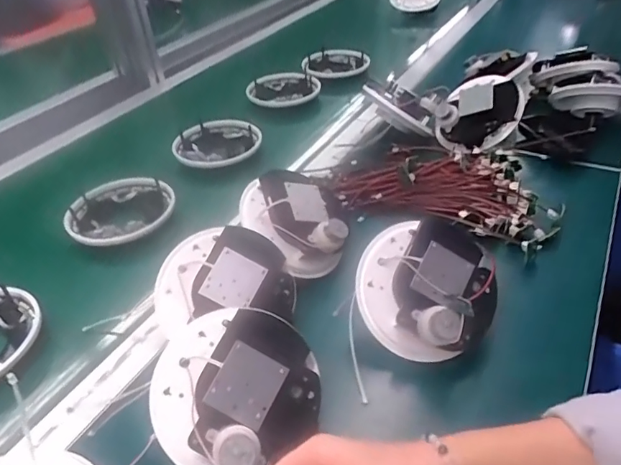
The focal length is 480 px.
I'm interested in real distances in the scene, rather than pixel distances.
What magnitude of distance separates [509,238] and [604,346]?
0.233 meters

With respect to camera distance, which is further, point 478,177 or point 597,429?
point 478,177

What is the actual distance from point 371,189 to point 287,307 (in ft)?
0.723

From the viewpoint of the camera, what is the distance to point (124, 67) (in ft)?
3.229

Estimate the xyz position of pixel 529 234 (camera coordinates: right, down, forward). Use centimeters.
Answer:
(24.0, 0.2, 52.6)

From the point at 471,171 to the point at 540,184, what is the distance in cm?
12.6

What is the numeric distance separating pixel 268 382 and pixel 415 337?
0.140 m

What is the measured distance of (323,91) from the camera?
2.911 ft

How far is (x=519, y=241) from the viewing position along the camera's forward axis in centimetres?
51.2

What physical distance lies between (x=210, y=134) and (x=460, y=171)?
392 mm

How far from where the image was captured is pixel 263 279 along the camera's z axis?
43.0 centimetres

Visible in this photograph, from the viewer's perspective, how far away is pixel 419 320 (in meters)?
0.403

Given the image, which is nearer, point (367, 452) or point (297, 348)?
point (367, 452)

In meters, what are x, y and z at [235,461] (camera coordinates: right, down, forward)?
(-0.049, 0.149, 0.312)

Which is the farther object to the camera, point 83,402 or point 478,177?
point 478,177

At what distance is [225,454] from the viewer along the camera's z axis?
1.028 ft

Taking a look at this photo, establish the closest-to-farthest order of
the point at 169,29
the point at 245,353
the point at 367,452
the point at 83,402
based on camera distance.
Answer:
the point at 367,452
the point at 245,353
the point at 83,402
the point at 169,29

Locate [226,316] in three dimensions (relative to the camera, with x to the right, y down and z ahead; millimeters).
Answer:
(-66, 66, 379)

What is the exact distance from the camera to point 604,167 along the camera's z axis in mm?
639

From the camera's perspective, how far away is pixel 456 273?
413 millimetres

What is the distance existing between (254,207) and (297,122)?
504 mm

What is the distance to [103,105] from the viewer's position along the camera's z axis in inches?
41.55

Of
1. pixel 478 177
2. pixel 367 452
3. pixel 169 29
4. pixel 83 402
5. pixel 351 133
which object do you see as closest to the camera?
pixel 367 452
